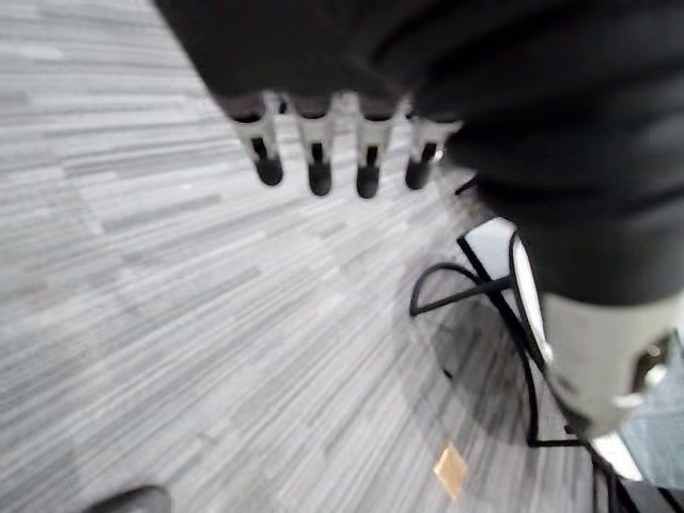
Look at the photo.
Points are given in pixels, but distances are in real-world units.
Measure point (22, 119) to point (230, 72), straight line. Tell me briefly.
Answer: Roughly 68.0 centimetres in a straight line.
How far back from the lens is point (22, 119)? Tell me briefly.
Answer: Around 50.6 centimetres.
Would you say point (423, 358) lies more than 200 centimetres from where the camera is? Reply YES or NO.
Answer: NO.
